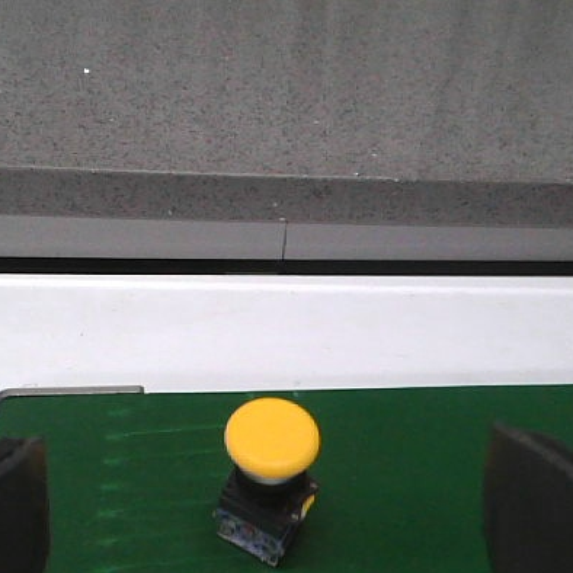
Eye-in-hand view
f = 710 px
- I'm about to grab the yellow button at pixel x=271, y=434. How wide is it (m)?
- 0.036 m
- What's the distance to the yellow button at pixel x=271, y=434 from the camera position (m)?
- 0.281 m
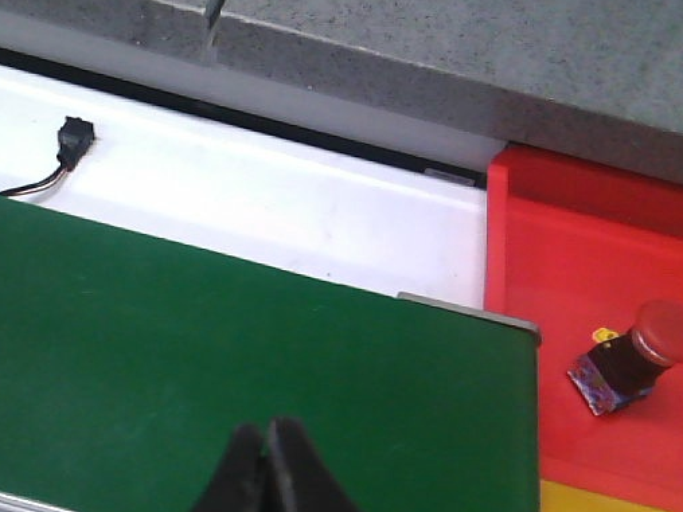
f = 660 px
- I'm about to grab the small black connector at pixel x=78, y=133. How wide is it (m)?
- 0.022 m
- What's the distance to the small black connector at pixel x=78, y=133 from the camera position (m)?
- 0.471 m
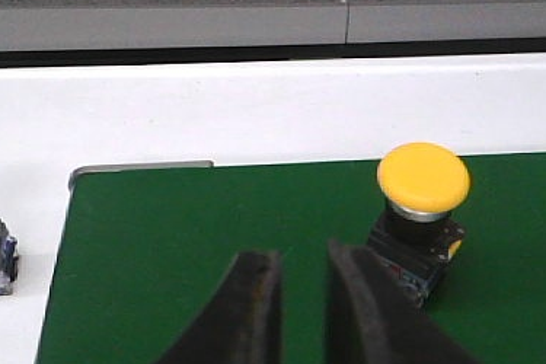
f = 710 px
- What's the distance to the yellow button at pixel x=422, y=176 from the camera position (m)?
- 0.315 m
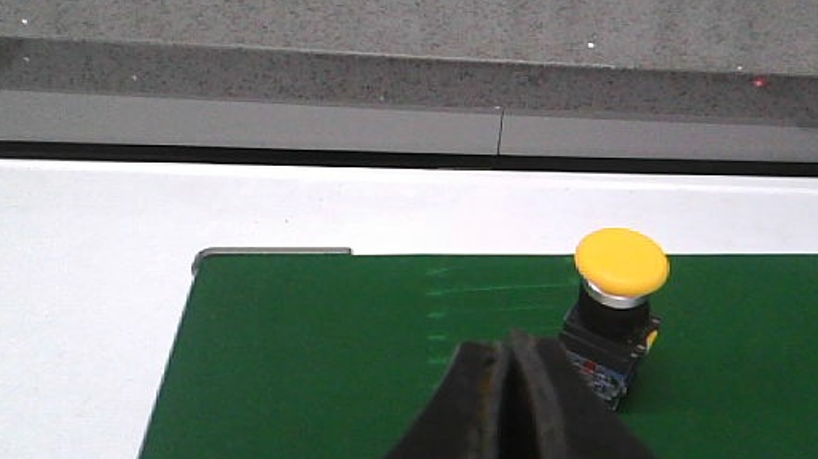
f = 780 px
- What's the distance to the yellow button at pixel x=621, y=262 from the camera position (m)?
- 0.306 m
